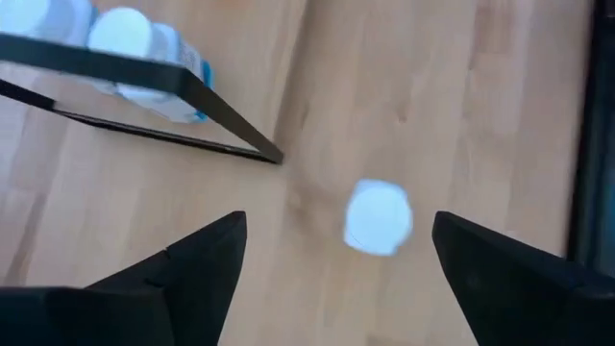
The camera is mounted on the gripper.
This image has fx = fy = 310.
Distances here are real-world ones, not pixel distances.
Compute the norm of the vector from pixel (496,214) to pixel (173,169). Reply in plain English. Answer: The distance separating pixel (496,214) and pixel (173,169) is roughly 0.292 m.
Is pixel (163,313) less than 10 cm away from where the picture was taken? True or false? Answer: true
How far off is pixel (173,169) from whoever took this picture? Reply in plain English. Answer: Pixel (173,169) appears at a camera distance of 0.296 m.
